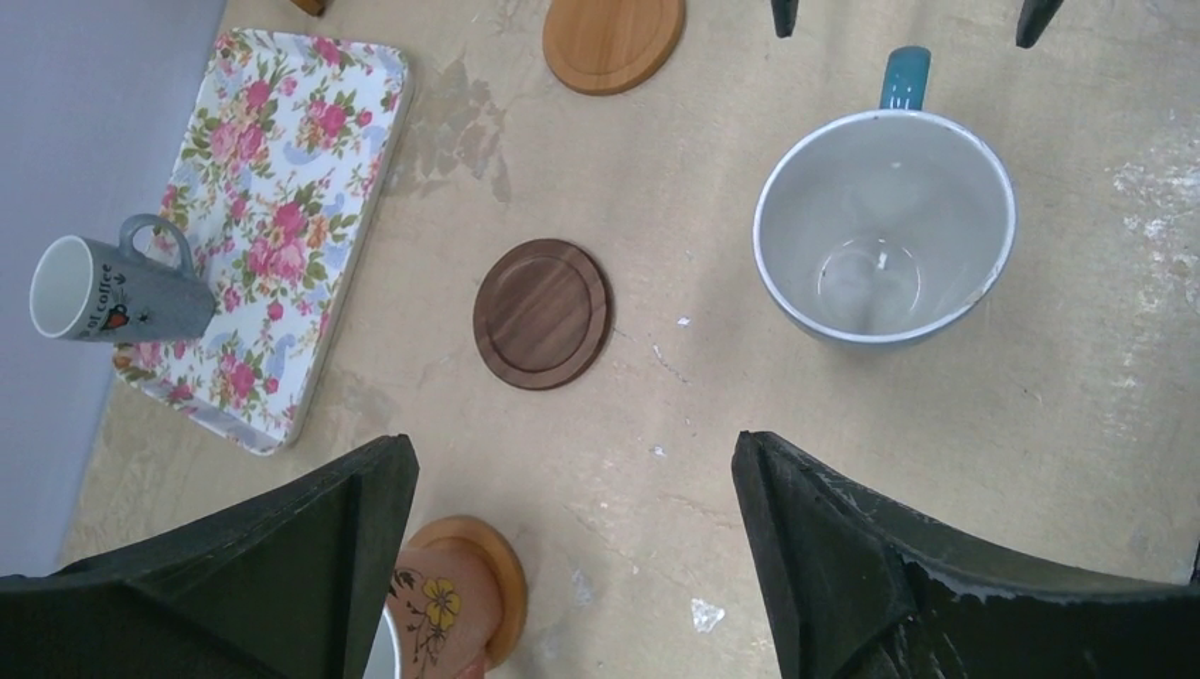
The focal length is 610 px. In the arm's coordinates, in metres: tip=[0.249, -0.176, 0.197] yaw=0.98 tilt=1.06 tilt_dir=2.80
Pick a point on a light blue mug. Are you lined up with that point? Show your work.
Light blue mug: pixel (111, 296)
Where the gripper would land, going straight down: (734, 452)
Error right in the image ≈ -0.381 m
Error up in the image ≈ 0.100 m
Image right, in the arm's axes = (cos(yaw), sin(yaw)) = (cos(0.98), sin(0.98)) = (0.557, 0.830)
Image up, in the arm's axes = (-sin(yaw), cos(yaw)) = (-0.830, 0.557)
Move = error right × image right + error up × image up = -0.381 × (0.557, 0.830) + 0.100 × (-0.830, 0.557) = (-0.295, -0.261) m
Target = tip + move = (0.249, -0.176) + (-0.295, -0.261) = (-0.046, -0.437) m
Length of the move = √((-0.295)² + (-0.261)²) = 0.394 m
Lined up (within 0.02 m)? 0.394 ≥ 0.02, so no
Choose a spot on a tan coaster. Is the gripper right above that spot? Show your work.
Tan coaster: pixel (610, 38)
Where the gripper would land, going straight down: (734, 452)
Error right in the image ≈ -0.061 m
Error up in the image ≈ 0.246 m
Image right, in the arm's axes = (cos(yaw), sin(yaw)) = (cos(0.98), sin(0.98)) = (0.557, 0.830)
Image up, in the arm's axes = (-sin(yaw), cos(yaw)) = (-0.830, 0.557)
Move = error right × image right + error up × image up = -0.061 × (0.557, 0.830) + 0.246 × (-0.830, 0.557) = (-0.238, 0.086) m
Target = tip + move = (0.249, -0.176) + (-0.238, 0.086) = (0.011, -0.090) m
Length of the move = √((-0.238)² + 0.086²) = 0.253 m
Lined up (within 0.02 m)? 0.253 ≥ 0.02, so no
